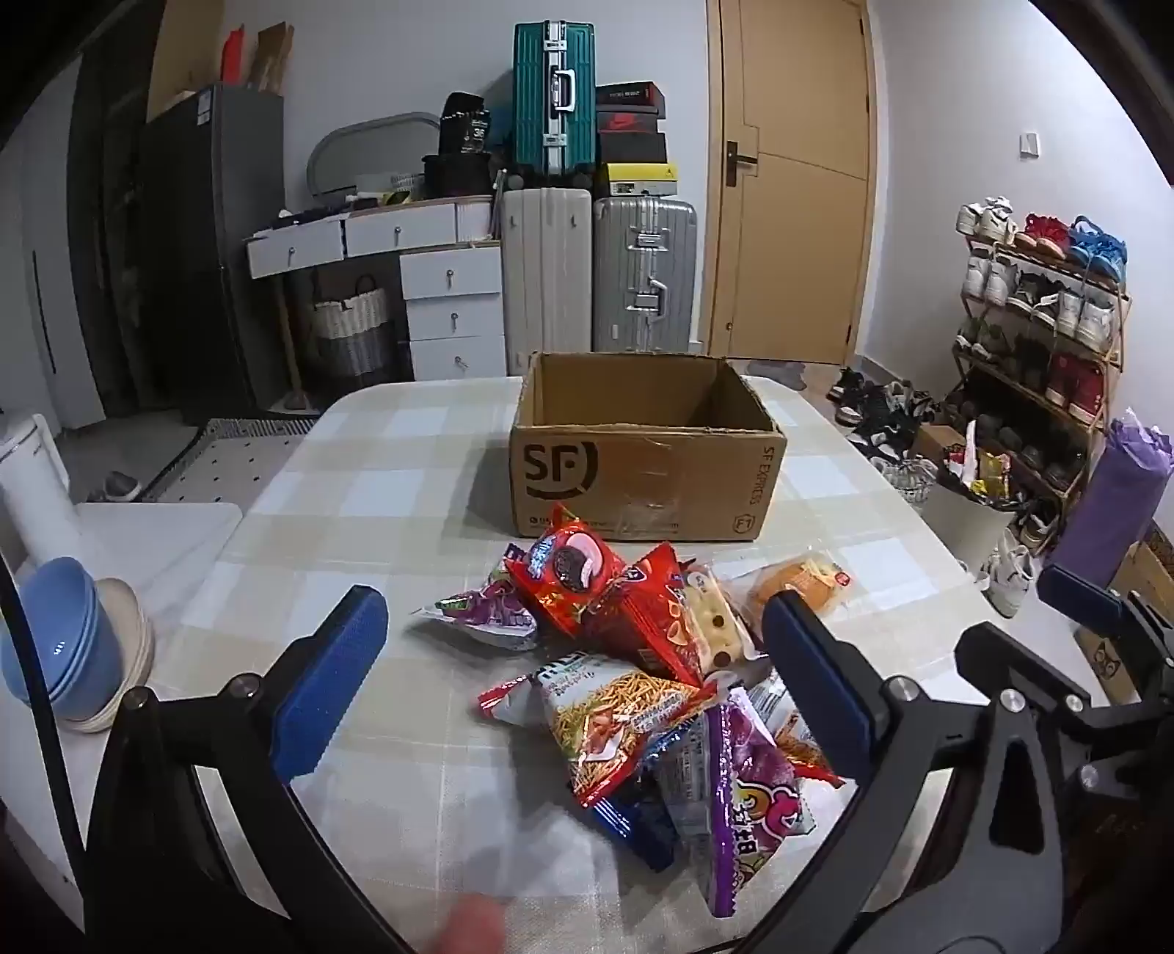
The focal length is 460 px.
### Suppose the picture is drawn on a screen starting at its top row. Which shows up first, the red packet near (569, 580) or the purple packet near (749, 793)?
the red packet

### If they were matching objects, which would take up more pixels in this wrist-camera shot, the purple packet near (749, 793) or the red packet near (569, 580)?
the purple packet

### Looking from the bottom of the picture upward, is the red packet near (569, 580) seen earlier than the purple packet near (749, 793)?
no

